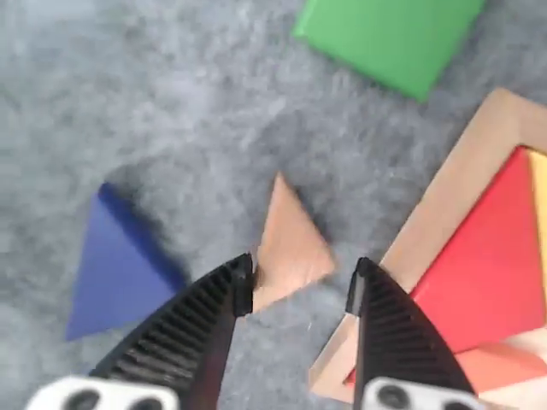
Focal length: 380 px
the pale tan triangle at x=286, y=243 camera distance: 5 in
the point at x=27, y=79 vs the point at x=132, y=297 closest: The point at x=27, y=79
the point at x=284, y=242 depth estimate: 5 in
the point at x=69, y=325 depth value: 5 in
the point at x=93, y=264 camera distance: 5 in
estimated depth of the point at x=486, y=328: 5 in
